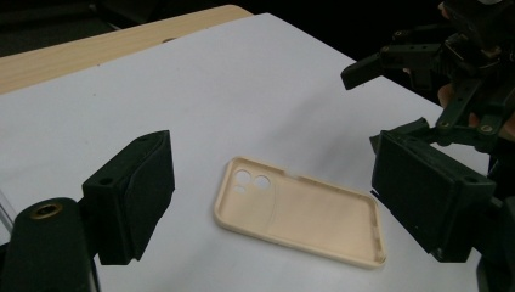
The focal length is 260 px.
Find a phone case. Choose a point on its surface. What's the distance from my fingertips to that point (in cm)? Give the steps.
Where the fingertips would meet: at (280, 150), depth ≈ 11.2 cm
Phone case: at (298, 212), depth ≈ 26.8 cm
Ahead = object depth − fingertip depth = 26.8 − 11.2 = 15.6 cm
Right of the fingertips ≈ 3.2 cm
Down from the fingertips ≈ 6.5 cm
Distance = √(ahead² + right² + down²) = √(15.6² + 3.2² + 6.5²) = 17.2 cm
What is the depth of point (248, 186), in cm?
27.4
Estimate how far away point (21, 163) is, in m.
0.23
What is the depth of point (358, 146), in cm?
35.9
